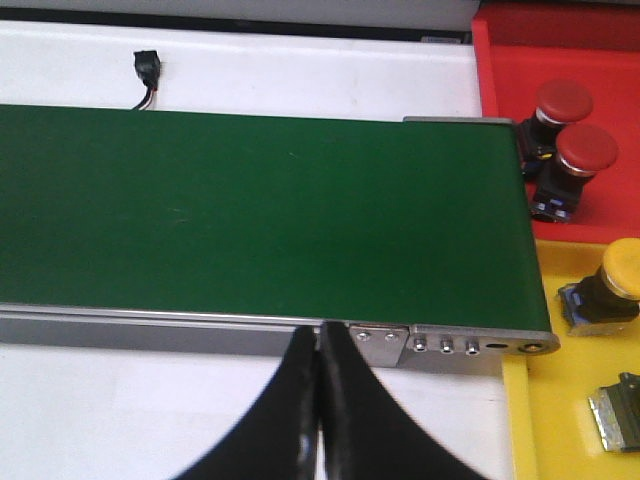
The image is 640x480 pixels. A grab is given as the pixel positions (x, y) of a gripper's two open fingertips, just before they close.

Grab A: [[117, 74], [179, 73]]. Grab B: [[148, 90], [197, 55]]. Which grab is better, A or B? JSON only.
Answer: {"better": "A", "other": "slips"}

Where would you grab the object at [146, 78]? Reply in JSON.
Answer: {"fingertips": [[126, 75], [171, 72]]}

